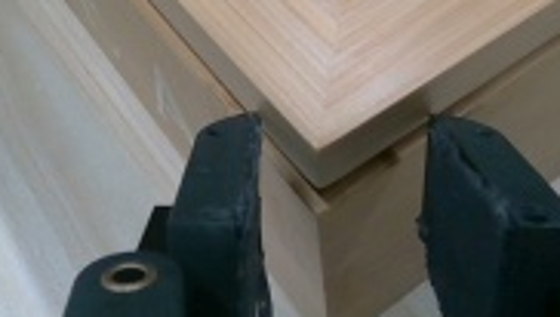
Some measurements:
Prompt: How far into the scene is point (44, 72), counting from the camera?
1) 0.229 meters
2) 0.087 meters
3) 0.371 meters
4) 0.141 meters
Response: 1

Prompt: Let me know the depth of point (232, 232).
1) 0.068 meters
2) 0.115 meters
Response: 1

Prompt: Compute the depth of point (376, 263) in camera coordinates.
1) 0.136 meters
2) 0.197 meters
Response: 1

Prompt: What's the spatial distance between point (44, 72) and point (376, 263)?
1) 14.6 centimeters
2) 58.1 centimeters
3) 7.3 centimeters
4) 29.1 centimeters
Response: 1

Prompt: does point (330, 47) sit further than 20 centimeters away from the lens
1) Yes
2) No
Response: 2

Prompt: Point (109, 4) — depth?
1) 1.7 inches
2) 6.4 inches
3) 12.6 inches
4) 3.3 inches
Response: 2

